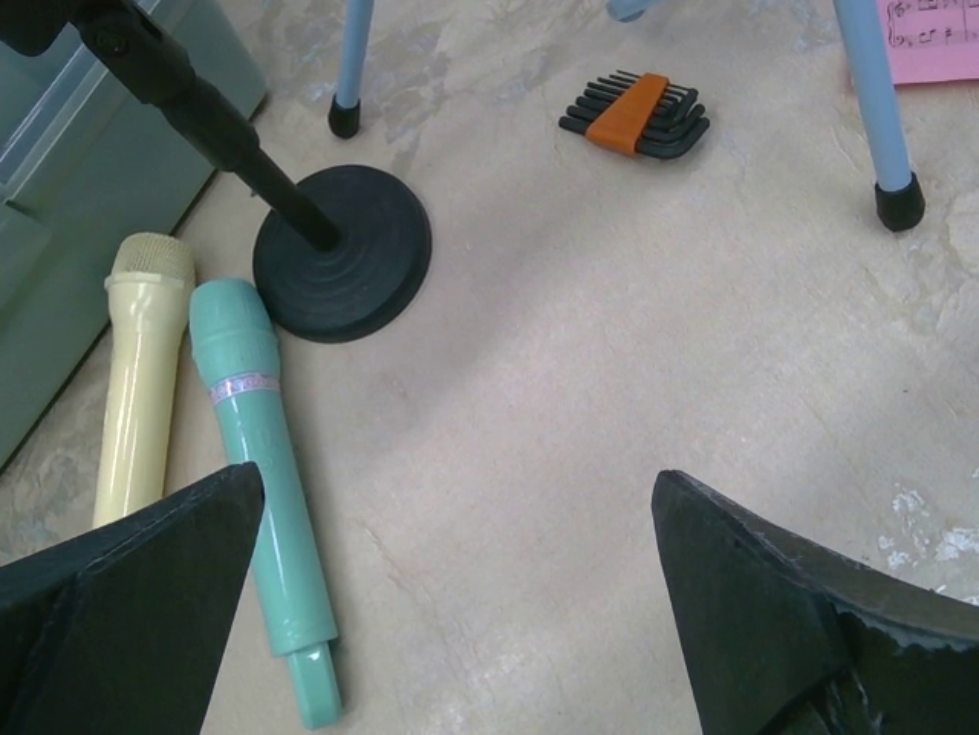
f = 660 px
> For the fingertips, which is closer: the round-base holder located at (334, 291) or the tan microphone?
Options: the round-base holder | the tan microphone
the round-base holder
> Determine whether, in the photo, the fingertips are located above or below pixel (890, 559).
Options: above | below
above
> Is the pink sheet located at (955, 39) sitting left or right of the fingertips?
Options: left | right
right
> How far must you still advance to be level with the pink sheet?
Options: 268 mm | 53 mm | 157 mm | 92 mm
268 mm
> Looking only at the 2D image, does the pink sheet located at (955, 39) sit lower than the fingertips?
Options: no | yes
no
